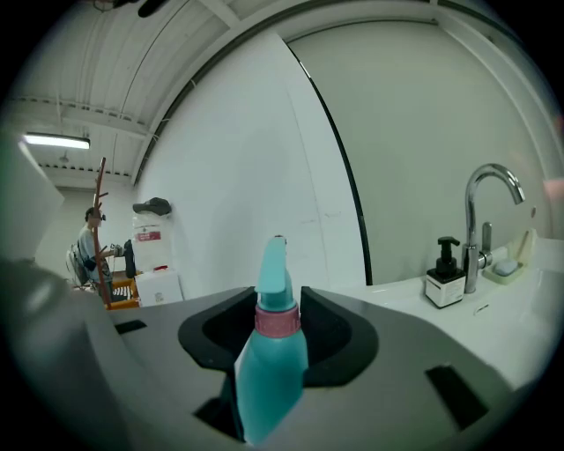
which farther the spot at [274, 151] or the spot at [174, 175]	the spot at [174, 175]
distance camera to the spot at [337, 157]	0.32 meters
depth difference (the spot at [250, 175] farther than the spot at [352, 213])	0.14 meters
farther one between the spot at [348, 255] and the spot at [205, 173]	the spot at [205, 173]
estimated 3D distance, the spot at [274, 151] to the spot at [337, 157]	0.21 meters
Distance (the spot at [174, 175], the spot at [250, 175])	0.78 meters
